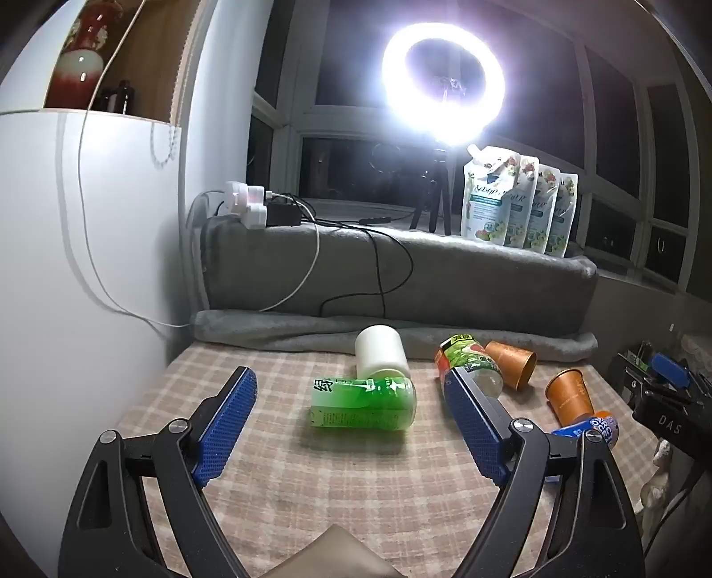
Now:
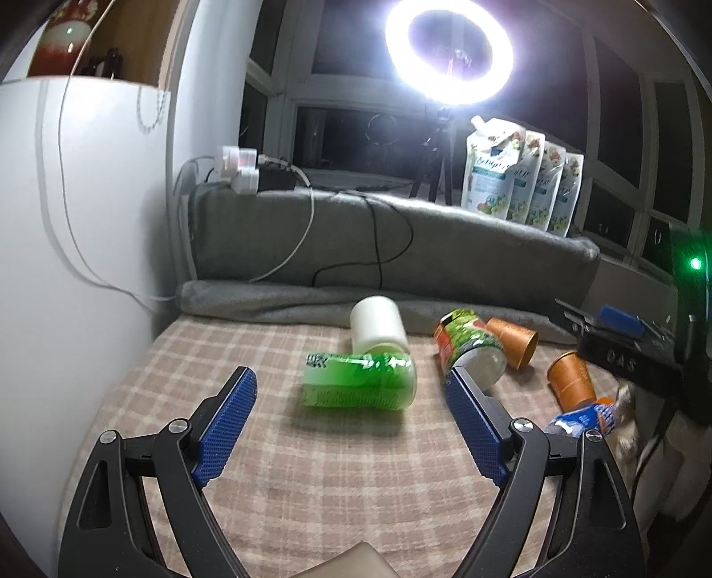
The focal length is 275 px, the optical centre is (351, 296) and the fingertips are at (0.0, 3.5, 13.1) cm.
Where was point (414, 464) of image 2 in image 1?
[414, 479]
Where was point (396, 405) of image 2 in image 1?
[397, 425]
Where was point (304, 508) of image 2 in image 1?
[310, 518]
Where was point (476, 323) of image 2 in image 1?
[473, 347]
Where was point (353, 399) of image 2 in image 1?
[357, 420]
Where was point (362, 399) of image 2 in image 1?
[365, 420]
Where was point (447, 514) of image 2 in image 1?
[445, 525]
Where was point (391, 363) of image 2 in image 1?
[392, 387]
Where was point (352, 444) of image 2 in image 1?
[356, 462]
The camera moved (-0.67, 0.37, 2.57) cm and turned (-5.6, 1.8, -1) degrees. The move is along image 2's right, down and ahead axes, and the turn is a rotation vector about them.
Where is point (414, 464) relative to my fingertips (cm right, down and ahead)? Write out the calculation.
Match in image 1: (414, 479)
Lens distortion: too large to triangulate
Depth by eye: about 23.0 cm
Right of the camera: about 6.3 cm
Down from the camera: about 16.7 cm
Offset = (right, down, depth) - fingertips = (6.3, 16.7, 23.0) - (0.0, 3.5, 13.1) = (6.3, 13.2, 9.9) cm
Between the fingers? no
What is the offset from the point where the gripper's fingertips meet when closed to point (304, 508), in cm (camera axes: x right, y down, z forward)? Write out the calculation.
Match in image 1: (310, 518)
Lens distortion: too large to triangulate
Depth by eye: about 17.8 cm
Right of the camera: about -4.0 cm
Down from the camera: about 17.9 cm
Offset = (right, down, depth) - fingertips = (-4.0, 17.9, 17.8) - (0.0, 3.5, 13.1) = (-4.0, 14.4, 4.7) cm
Between the fingers? no
